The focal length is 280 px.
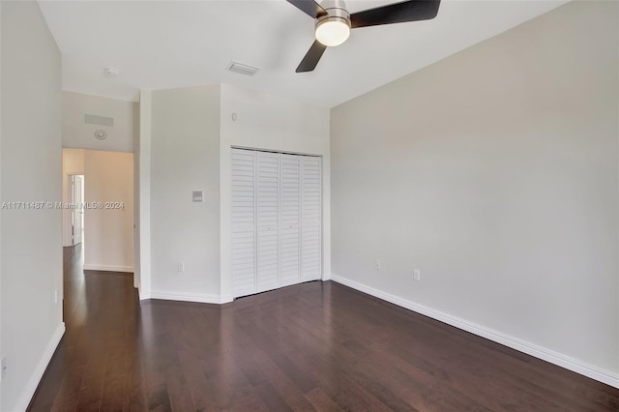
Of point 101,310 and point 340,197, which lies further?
point 340,197

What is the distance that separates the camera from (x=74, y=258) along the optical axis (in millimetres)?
6062

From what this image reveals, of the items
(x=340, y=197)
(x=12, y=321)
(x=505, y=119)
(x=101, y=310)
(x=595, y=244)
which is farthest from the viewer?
(x=340, y=197)

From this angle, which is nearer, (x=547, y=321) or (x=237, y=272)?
(x=547, y=321)

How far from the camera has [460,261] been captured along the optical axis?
9.27ft

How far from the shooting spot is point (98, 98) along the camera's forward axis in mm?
3777

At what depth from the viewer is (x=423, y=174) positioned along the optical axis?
315cm

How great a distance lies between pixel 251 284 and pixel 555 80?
3.81 meters

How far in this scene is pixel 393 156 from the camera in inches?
137

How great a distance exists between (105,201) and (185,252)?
270cm

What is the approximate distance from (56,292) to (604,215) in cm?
453

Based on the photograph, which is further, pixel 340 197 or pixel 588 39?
pixel 340 197

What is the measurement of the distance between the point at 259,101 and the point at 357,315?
117 inches

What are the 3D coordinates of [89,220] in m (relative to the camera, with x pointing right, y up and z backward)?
(-4.03, -0.27, -5.11)

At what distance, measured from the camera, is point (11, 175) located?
1646 mm

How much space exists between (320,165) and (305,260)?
152 cm

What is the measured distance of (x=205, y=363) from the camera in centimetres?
225

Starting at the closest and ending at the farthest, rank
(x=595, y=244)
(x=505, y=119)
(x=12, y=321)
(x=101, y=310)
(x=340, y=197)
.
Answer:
(x=12, y=321) < (x=595, y=244) < (x=505, y=119) < (x=101, y=310) < (x=340, y=197)

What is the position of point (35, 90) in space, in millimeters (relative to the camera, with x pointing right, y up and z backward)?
(-1993, 840, -2027)

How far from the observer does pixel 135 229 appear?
4.03 m

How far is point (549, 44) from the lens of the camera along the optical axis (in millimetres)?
2221

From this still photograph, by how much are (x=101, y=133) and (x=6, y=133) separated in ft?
8.47

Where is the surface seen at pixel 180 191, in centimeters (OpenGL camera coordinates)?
(-165, 19, -356)
